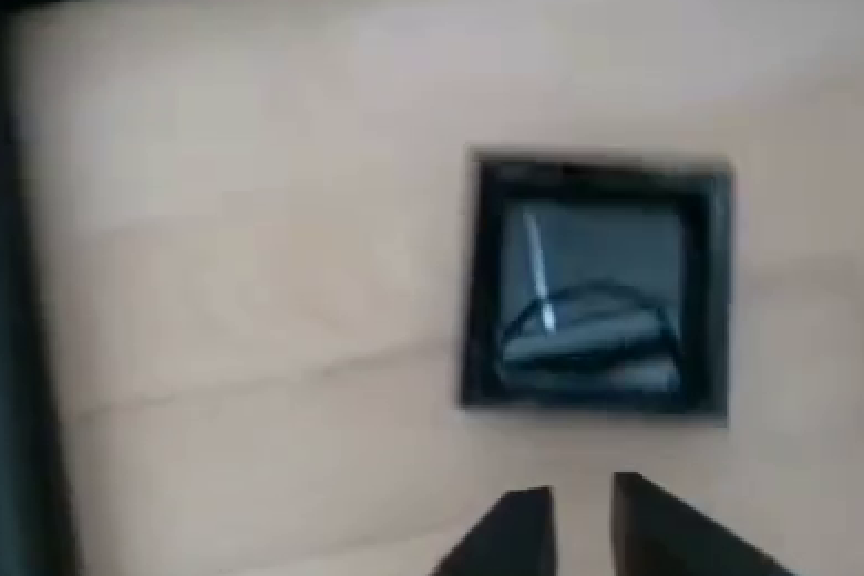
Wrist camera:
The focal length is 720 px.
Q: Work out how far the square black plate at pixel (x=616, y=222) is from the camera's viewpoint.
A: 18.1 cm
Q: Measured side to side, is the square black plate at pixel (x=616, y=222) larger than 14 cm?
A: no
